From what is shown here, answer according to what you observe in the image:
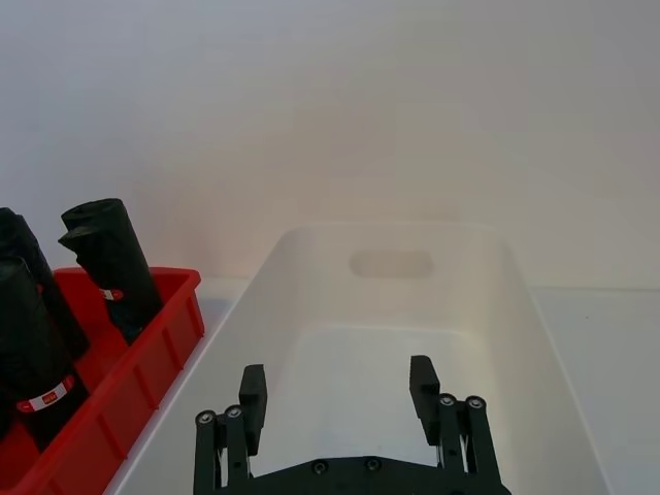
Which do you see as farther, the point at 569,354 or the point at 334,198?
the point at 334,198

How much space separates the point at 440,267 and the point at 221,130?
26.7 cm

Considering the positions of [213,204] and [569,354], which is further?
[213,204]

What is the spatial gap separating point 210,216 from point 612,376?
0.434m

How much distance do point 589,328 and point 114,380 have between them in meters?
0.418

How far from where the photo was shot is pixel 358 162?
1.384 feet

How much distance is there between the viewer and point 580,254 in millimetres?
427

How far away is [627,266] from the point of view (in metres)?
0.423

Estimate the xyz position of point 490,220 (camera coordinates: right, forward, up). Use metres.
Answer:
(0.170, 0.426, 0.029)

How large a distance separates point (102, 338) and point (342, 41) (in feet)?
1.284

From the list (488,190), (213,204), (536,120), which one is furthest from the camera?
(213,204)

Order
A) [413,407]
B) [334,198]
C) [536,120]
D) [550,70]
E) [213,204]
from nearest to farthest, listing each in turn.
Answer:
[413,407] → [550,70] → [536,120] → [334,198] → [213,204]

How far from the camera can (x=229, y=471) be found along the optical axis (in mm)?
123

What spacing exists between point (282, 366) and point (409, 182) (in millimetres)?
223

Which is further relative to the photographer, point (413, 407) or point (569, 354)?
point (569, 354)

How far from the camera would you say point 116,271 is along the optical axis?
340 millimetres

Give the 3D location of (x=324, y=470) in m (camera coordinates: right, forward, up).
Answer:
(-0.001, 0.112, -0.062)

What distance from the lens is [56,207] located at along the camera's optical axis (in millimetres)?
523

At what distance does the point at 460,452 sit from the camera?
12.6cm

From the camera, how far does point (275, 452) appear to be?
302 millimetres

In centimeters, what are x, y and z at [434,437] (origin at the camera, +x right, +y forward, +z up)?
(3.7, 14.2, -6.7)

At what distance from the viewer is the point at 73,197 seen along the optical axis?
0.510m

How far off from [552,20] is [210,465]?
0.391m
